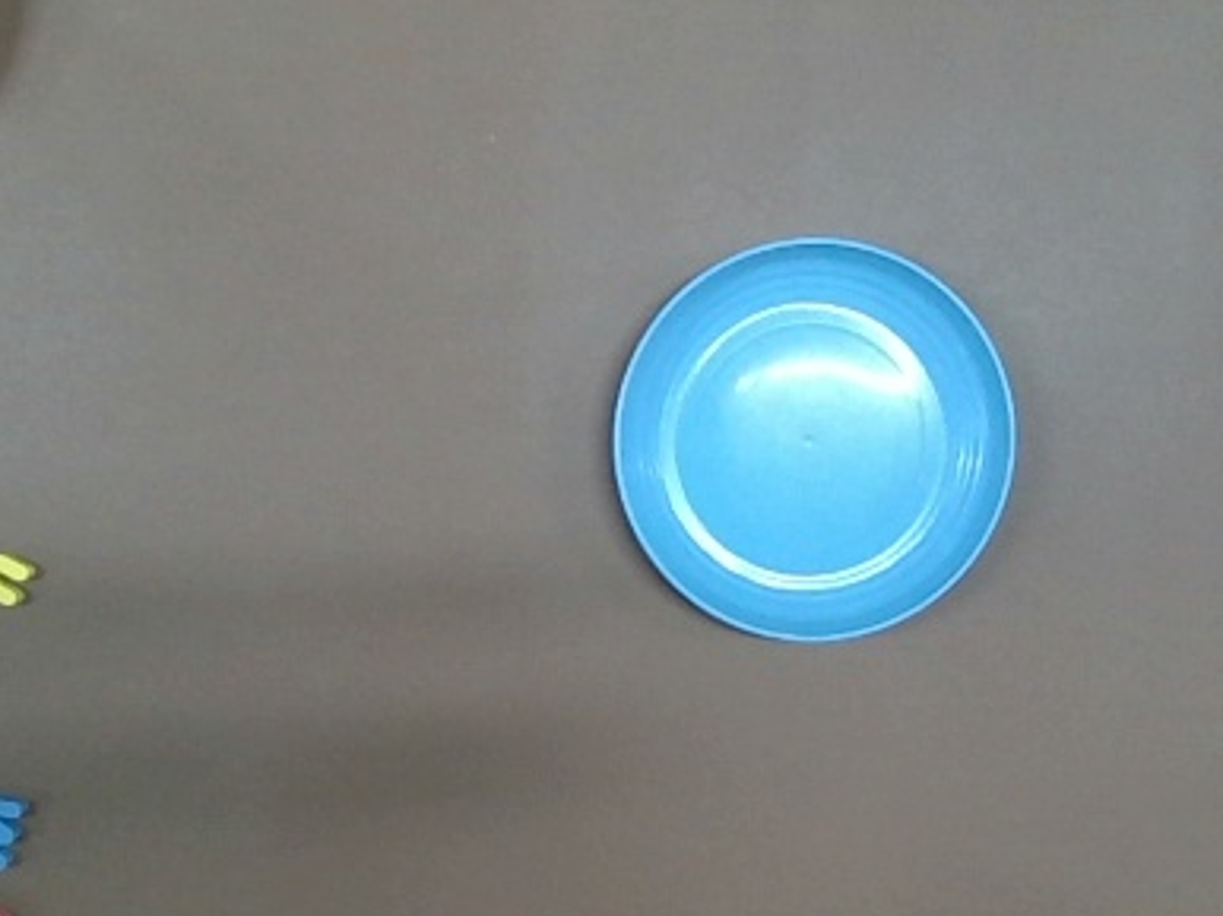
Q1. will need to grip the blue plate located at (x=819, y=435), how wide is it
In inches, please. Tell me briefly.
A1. The estimated width of the blue plate located at (x=819, y=435) is 7.7 in.

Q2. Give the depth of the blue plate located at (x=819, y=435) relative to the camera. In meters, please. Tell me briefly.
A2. The blue plate located at (x=819, y=435) is at a depth of 0.620 m.

